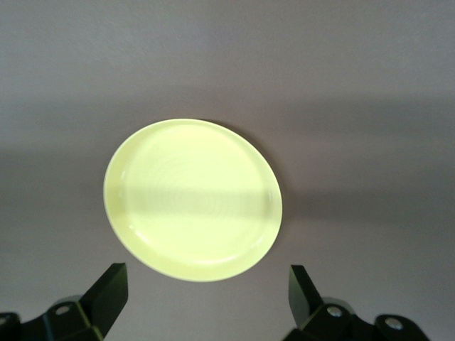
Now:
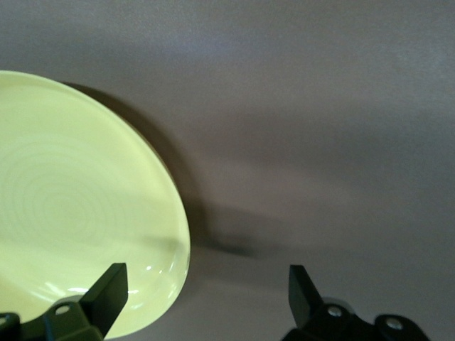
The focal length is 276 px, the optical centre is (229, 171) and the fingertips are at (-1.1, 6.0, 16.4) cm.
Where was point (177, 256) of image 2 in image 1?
[270, 220]
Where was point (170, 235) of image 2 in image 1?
[264, 207]
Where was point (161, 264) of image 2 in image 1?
[257, 229]
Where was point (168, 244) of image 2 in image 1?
[263, 213]
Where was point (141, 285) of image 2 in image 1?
[241, 244]
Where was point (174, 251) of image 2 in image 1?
[268, 217]
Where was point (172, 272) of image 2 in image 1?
[266, 233]
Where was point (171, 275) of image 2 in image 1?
[265, 236]
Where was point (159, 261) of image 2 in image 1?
[256, 226]
